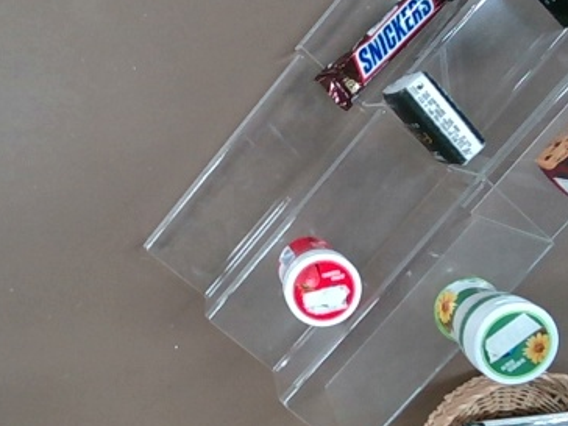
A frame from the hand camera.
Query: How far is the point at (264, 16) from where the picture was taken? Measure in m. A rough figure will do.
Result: 0.57 m
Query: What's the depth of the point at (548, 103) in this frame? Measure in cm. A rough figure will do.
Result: 47 cm
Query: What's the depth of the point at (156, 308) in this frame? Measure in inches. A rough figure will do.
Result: 24 in
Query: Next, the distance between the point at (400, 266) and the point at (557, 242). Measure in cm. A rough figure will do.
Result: 17 cm
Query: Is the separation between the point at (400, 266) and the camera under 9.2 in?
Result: No
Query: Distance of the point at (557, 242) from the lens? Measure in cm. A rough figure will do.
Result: 62 cm
